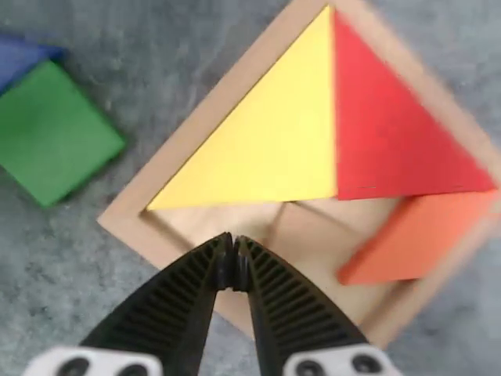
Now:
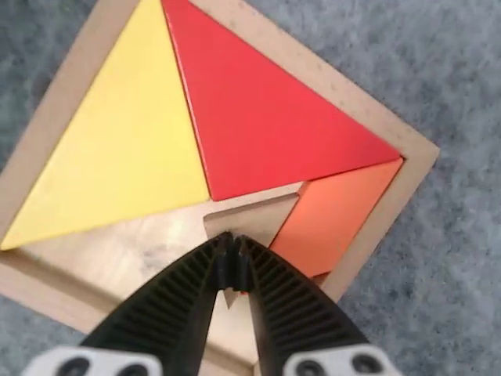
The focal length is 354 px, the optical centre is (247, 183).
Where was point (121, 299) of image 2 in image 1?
hidden
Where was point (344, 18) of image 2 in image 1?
[465, 61]
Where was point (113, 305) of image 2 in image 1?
hidden
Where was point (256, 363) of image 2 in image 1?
hidden
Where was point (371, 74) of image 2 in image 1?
[479, 110]
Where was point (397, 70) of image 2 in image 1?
[499, 111]
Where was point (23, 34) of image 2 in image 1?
[202, 29]
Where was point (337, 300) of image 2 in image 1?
[414, 305]
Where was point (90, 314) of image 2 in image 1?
hidden
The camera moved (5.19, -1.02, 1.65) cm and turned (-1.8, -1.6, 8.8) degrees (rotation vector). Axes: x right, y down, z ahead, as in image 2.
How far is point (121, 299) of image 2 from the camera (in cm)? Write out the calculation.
Match in image 1: hidden, so can't triangulate
Estimated depth ≈ 13.5 cm
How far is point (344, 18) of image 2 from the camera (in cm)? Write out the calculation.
Match in image 1: (465, 61)
Lens distortion: small
Corrected for the turn = (465, 61) rotated by (1.8, 1.6, -8.8) degrees = (459, 12)
Shift in x = 459 − 344 = 115 px
Pixels from centre = 459 − 247 = 212 px
Depth = (focal length × move right − pixels from centre × move ahead) / shift = (354 × 5.19 − 212 × 1.65) / 115 = (1837.26 − 349.8) / 115 = 1487.46 / 115 = 12.9 cm
